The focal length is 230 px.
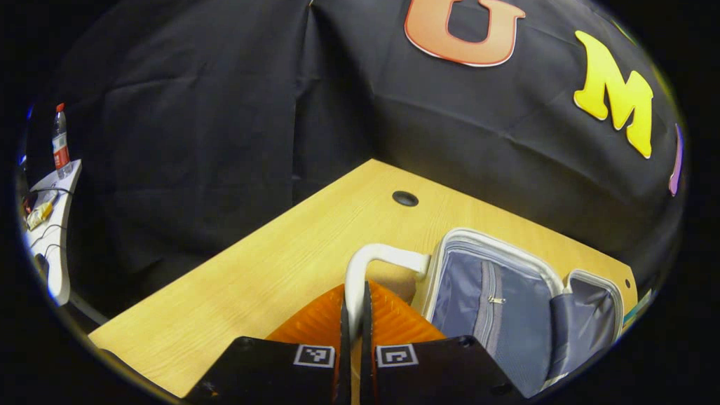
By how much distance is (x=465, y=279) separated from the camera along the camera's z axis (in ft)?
0.596

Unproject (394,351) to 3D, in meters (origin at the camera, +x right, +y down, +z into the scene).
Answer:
(0.012, 0.063, 0.065)

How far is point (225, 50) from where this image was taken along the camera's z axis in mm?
333

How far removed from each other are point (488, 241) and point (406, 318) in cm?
15.6

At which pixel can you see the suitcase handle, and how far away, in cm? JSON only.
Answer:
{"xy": [356, 275], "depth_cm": 13.2}

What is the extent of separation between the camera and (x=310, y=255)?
0.752 feet

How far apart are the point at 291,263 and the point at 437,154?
412 millimetres

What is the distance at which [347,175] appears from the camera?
0.415 meters

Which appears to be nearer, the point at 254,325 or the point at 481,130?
the point at 254,325

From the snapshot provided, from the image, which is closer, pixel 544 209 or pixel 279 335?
pixel 279 335

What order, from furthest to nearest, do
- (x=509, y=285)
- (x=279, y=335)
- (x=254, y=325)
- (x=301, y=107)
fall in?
1. (x=301, y=107)
2. (x=509, y=285)
3. (x=254, y=325)
4. (x=279, y=335)

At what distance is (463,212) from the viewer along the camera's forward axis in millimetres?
389

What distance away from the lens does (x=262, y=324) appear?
146 millimetres

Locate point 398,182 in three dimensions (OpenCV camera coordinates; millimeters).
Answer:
(78, -45, 440)

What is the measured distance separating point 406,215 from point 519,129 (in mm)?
333

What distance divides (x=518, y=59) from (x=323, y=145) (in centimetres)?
55.9

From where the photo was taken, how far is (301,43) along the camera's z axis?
16.89 inches

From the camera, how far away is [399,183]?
1.440ft
